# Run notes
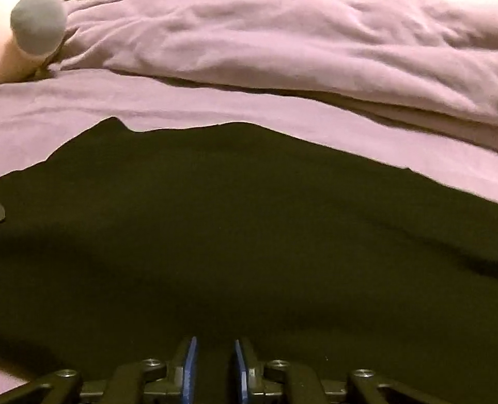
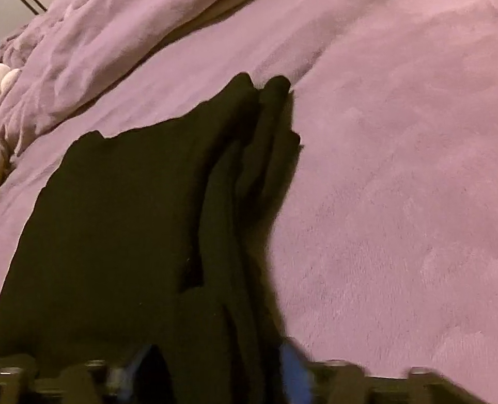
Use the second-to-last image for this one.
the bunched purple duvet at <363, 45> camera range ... 55.5 centimetres
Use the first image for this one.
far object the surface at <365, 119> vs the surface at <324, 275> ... the surface at <365, 119>
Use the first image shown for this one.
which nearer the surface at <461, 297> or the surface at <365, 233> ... the surface at <461, 297>
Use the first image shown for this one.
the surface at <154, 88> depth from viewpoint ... 51.6 centimetres
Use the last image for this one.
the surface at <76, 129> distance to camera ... 56.6 centimetres
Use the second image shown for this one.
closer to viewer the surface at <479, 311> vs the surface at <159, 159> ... the surface at <479, 311>
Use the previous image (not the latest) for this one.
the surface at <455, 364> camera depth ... 13.6 centimetres
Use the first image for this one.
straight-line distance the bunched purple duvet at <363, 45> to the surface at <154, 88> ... 32.5 centimetres
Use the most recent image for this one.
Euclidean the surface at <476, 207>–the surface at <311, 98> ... 14.5 centimetres
